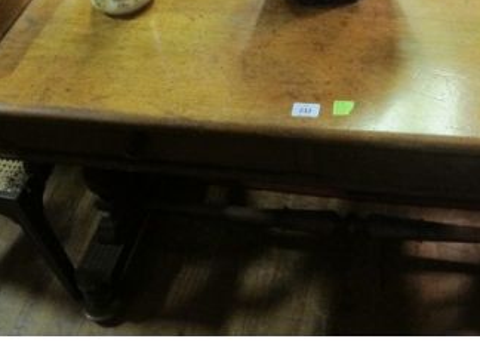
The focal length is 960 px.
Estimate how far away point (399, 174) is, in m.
1.526
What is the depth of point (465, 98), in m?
1.473
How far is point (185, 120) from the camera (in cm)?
146.7
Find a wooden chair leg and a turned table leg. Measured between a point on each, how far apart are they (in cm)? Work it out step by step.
Wooden chair leg: pixel (46, 240), depth ≈ 190.8 cm
Turned table leg: pixel (111, 239), depth ≈ 208.9 cm
Gap in the image plane ≈ 9.0 cm
Depth gap = 208.9 − 190.8 = 18.1 cm
Distance = √(gap in the image plane² + depth gap²) = √(9.0² + 18.1²) = 20.2 cm
